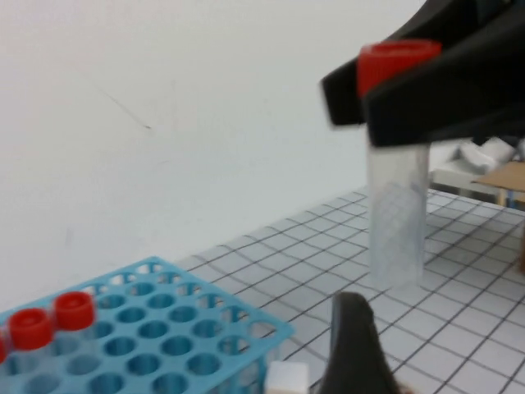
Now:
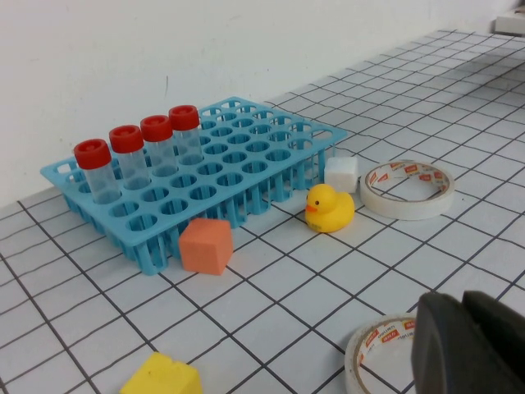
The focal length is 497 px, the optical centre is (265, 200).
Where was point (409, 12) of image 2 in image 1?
[354, 165]
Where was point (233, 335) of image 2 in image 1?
out of view
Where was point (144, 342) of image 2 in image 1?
out of view
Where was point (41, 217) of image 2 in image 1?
out of view
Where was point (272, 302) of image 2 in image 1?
out of view
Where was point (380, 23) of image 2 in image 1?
[325, 174]
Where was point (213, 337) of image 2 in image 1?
out of view
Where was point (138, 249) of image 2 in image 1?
out of view
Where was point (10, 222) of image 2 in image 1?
out of view
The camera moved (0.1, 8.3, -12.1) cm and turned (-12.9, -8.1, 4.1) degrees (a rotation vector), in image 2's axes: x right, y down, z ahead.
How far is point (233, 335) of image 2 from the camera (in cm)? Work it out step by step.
In image 1: out of view, so can't triangulate
Estimated depth ≈ 37.5 cm
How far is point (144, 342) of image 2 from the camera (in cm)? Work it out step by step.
In image 1: out of view, so can't triangulate
Estimated depth ≈ 37.7 cm
